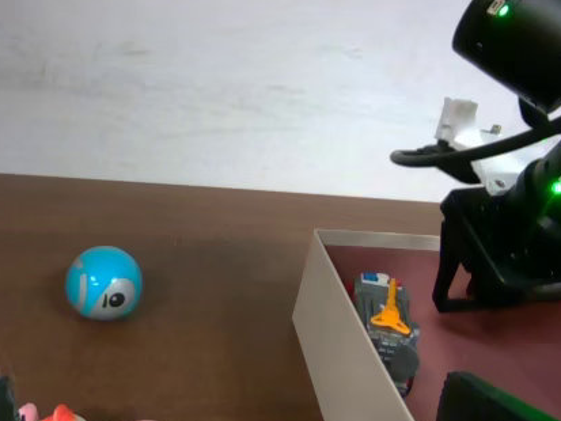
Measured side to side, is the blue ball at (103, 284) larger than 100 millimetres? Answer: No.
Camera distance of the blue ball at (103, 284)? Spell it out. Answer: Three hundred thirty millimetres.
